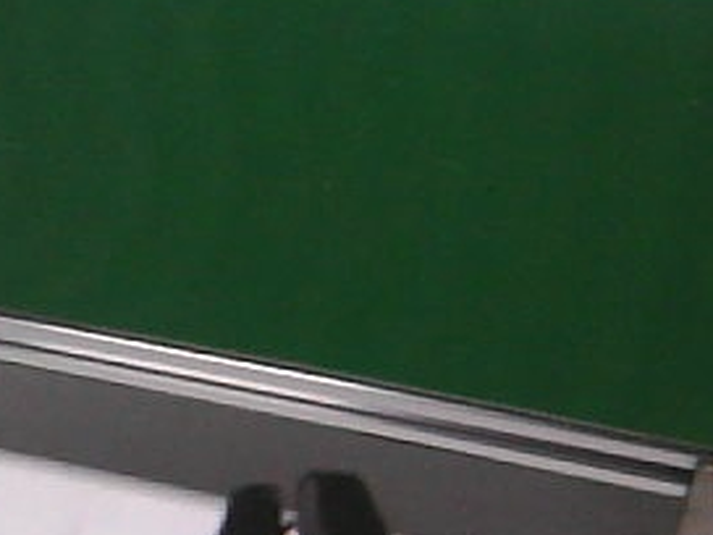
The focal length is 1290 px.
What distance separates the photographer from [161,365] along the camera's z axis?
0.296 m

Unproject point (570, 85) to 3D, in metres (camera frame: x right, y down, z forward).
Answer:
(0.055, -0.047, 0.334)

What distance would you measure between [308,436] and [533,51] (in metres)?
0.117

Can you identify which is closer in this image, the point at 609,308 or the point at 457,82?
the point at 609,308

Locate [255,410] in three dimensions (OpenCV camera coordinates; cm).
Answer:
(-2.3, 3.3, 29.8)

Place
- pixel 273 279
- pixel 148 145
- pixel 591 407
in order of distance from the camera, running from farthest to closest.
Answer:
pixel 148 145 > pixel 273 279 > pixel 591 407

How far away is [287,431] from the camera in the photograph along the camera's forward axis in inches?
12.95

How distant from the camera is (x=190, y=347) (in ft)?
0.956

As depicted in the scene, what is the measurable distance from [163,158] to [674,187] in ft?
0.412

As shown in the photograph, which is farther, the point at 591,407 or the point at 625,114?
the point at 625,114

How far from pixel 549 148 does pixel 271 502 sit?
224mm

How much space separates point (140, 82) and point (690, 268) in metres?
0.148

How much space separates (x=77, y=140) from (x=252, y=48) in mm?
54

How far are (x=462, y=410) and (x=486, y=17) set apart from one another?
0.395ft

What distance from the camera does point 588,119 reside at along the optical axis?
327 millimetres

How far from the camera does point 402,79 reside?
337mm

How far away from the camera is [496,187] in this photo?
0.315 m

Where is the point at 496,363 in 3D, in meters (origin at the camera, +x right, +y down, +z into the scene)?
(0.031, 0.021, 0.286)

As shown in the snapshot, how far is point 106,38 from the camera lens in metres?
0.350

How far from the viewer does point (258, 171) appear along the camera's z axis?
0.321 meters

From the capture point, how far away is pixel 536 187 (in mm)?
315

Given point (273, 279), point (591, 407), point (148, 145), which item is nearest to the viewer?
point (591, 407)

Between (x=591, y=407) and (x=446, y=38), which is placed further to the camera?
(x=446, y=38)
